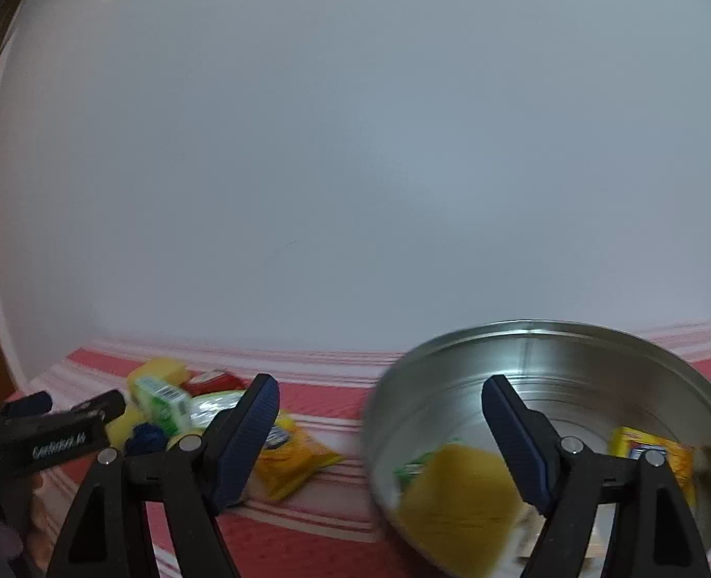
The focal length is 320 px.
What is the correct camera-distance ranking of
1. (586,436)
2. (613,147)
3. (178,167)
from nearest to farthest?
(586,436) < (613,147) < (178,167)

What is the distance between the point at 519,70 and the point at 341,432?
450 mm

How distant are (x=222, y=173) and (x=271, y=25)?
21.1 centimetres

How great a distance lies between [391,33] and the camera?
0.28 meters

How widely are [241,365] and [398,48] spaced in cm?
45.5

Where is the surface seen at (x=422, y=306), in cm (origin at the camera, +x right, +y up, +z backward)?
(8.5, -2.2, -40.1)

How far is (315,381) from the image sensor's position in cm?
37.5

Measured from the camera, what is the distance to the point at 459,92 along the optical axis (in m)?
0.30

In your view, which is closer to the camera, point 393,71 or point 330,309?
point 393,71

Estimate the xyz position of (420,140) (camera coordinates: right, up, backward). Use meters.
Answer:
(0.072, 0.170, -0.334)

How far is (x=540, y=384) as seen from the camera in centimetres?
27.0

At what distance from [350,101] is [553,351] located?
1.155 feet

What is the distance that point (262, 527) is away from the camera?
180 millimetres

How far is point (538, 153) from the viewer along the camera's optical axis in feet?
1.02

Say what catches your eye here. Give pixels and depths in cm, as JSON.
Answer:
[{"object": "round metal tin", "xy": [557, 351], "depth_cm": 26.6}]

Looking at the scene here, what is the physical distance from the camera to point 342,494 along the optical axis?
21.9 cm

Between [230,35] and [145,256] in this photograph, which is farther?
[145,256]

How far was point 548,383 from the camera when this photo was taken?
0.27 metres
